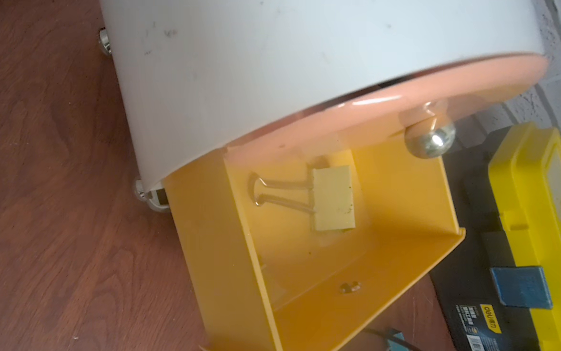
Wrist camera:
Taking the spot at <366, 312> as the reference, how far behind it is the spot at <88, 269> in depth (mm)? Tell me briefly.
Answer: By about 44 millimeters.
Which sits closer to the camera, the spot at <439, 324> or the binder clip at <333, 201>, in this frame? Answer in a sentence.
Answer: The binder clip at <333, 201> sits closer.
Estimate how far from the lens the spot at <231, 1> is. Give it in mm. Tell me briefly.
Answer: 130 millimeters or so.
